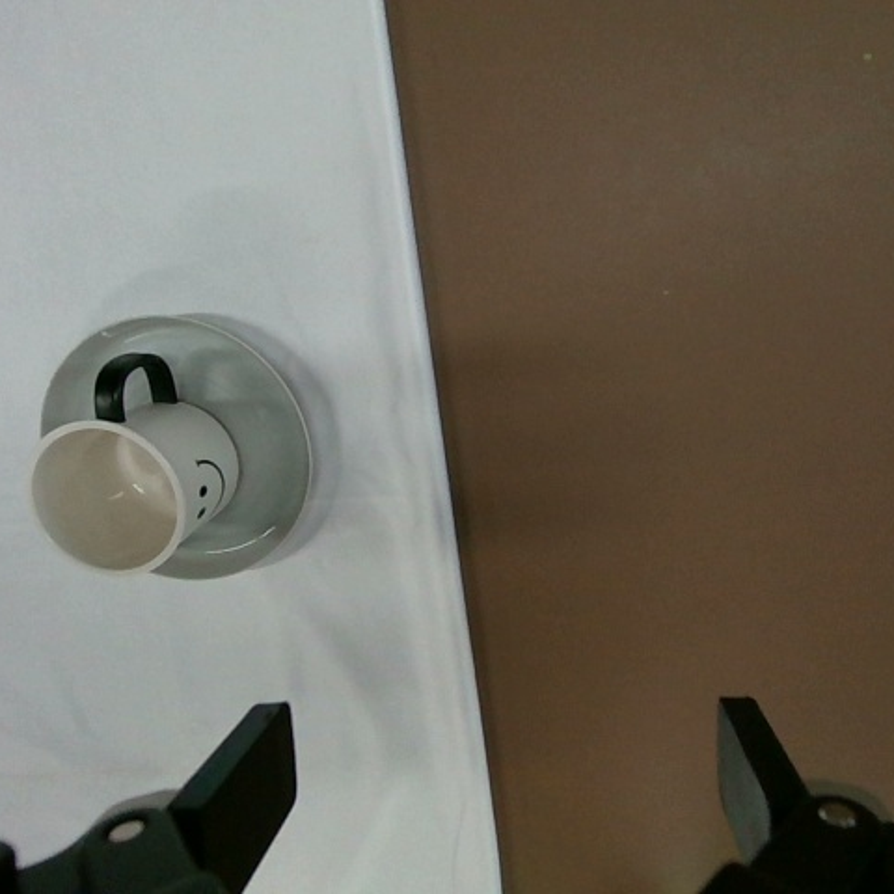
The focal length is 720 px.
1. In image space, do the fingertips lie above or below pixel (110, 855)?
The fingertips appear above pixel (110, 855) in the photo.
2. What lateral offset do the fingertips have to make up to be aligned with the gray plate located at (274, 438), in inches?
Estimate: 7.0 inches left.
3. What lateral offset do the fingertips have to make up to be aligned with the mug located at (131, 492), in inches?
Estimate: 11.2 inches left.
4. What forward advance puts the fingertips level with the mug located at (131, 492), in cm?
34.6 centimeters in the pointing direction.
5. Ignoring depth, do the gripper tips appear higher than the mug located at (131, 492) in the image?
No.
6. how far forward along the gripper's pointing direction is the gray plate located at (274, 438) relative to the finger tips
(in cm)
I'd say 33.4 centimeters.
